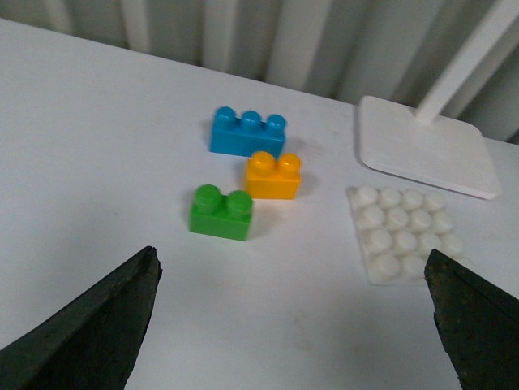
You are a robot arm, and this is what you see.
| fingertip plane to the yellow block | 26 cm |
